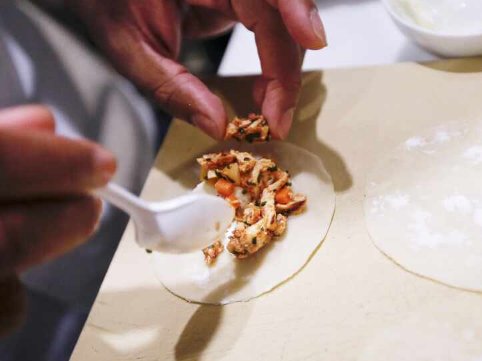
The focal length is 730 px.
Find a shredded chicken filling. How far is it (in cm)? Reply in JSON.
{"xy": [260, 206], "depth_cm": 35.5}
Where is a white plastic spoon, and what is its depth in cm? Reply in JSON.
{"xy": [173, 219], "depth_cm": 31.0}
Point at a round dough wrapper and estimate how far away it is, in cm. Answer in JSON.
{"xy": [271, 256], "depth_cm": 34.9}
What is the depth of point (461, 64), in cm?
39.1
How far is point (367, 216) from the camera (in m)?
0.348
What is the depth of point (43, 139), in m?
0.242
